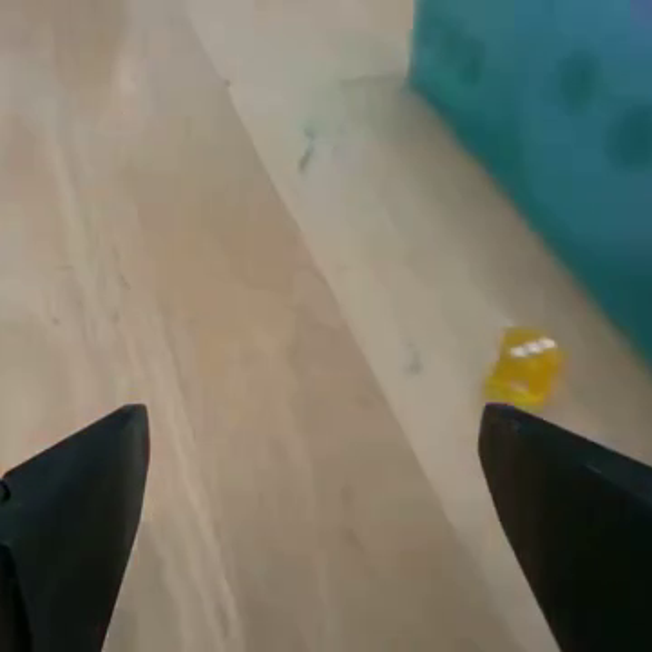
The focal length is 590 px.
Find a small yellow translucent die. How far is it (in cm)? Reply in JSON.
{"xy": [520, 381], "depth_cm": 14.3}
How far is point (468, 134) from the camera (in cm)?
21.6
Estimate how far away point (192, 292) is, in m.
0.164
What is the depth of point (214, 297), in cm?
16.3
